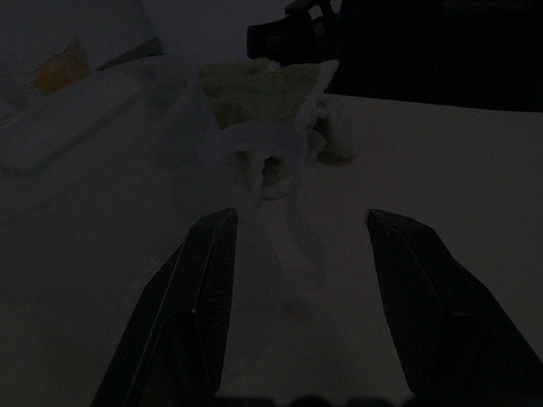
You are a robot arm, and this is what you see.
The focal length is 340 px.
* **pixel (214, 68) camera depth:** 0.281m
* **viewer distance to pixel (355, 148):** 0.229m
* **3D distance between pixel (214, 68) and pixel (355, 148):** 0.140m
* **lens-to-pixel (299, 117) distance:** 0.216m
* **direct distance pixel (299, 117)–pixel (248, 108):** 0.044m
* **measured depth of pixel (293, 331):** 0.156m
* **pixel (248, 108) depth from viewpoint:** 0.241m
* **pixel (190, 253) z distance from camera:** 0.070m
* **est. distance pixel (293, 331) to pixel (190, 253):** 0.103m
